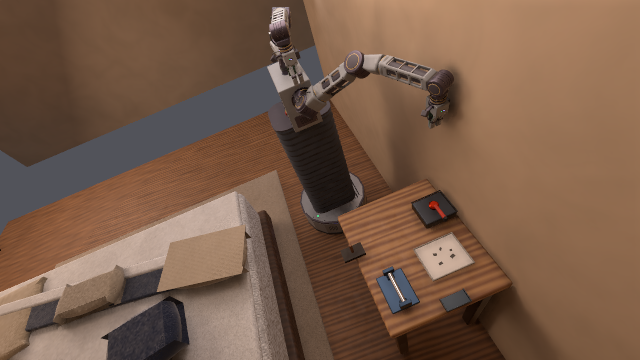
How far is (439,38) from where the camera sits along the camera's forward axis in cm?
103.5

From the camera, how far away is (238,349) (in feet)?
4.916

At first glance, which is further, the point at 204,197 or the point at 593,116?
the point at 204,197

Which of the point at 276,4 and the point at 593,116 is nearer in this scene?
the point at 593,116

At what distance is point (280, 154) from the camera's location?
134.54 inches

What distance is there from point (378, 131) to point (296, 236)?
1.203 meters

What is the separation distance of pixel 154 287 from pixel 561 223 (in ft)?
7.078

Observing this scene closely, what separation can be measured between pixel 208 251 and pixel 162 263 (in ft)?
1.361

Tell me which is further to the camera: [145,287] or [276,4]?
[276,4]

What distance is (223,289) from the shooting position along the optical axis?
1.743 meters

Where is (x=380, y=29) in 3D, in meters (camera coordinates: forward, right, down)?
(1.475, 0.320, -0.795)

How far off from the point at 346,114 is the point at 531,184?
2.492 metres

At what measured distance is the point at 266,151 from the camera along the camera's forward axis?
11.556ft

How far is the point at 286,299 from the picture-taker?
2.077 metres

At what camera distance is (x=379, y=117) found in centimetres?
210.7

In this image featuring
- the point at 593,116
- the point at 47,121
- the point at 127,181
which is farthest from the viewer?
the point at 47,121

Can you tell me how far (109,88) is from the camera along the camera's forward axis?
4.512 meters

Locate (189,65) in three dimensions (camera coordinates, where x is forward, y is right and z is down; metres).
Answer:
(4.641, -2.171, -1.905)

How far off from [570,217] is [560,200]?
5.3cm

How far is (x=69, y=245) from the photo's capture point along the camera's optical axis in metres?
3.371

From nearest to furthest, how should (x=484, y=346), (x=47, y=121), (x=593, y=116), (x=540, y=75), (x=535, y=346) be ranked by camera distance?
(x=593, y=116)
(x=540, y=75)
(x=535, y=346)
(x=484, y=346)
(x=47, y=121)

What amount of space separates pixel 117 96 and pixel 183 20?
171.0 cm

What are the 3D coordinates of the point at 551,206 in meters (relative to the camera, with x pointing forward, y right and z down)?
(0.853, 0.708, 0.081)
